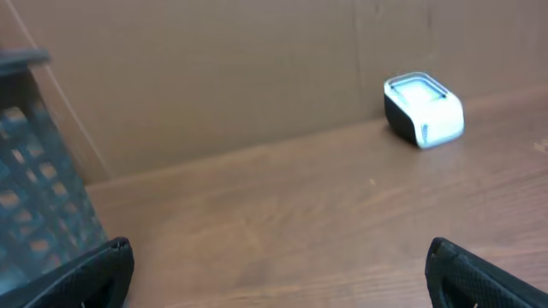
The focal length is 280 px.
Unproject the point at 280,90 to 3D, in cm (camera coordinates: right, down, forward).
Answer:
(1.2, -13.7, 59.3)

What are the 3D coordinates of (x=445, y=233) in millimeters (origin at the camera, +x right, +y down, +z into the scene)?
(192, 88, 309)

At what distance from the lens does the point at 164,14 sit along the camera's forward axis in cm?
53.3

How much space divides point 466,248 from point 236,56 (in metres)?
0.493

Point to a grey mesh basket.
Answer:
[34,197]

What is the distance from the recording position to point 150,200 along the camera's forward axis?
539mm

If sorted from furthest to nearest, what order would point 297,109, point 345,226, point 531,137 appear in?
point 297,109, point 531,137, point 345,226

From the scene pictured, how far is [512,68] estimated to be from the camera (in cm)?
56.8

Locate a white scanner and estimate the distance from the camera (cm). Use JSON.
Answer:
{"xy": [425, 109], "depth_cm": 45.5}

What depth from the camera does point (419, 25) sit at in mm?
536

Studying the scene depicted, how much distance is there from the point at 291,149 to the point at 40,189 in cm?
42.6

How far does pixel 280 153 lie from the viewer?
582 millimetres

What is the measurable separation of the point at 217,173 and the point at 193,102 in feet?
0.548

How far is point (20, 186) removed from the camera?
21.2 centimetres

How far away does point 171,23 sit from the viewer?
53.9 centimetres

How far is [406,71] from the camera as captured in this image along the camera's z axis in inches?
22.57

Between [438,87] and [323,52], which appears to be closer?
[438,87]

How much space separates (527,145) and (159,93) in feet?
2.176

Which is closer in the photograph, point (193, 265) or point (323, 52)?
point (193, 265)
